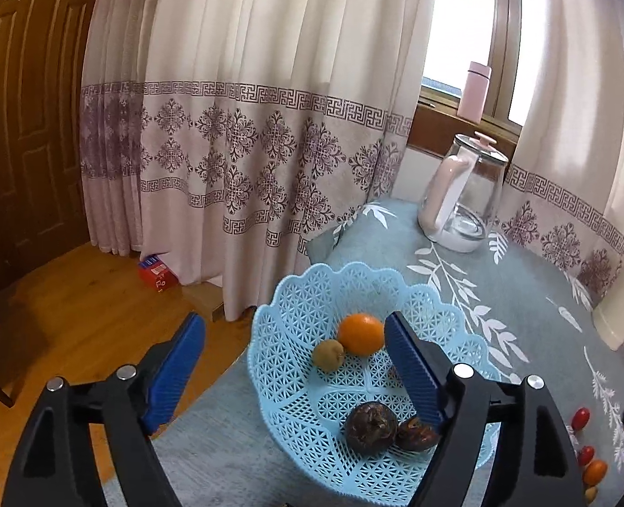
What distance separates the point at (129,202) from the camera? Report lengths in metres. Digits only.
1.10
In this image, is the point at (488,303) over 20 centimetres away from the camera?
Yep.
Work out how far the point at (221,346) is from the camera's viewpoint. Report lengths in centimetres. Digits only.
99
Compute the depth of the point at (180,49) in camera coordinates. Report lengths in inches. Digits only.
27
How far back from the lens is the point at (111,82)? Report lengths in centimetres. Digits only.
75
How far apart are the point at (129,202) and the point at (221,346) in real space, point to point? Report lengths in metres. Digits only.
0.81
